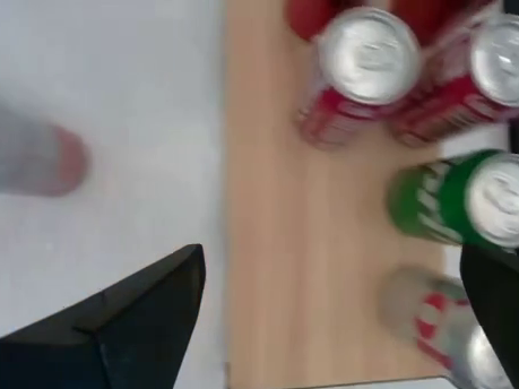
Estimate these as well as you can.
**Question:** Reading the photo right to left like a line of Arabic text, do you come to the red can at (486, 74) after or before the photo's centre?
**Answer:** before

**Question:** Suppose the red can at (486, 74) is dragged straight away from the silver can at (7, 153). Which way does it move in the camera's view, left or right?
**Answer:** right

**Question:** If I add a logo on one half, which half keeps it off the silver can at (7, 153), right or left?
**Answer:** right

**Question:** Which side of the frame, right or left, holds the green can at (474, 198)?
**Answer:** right

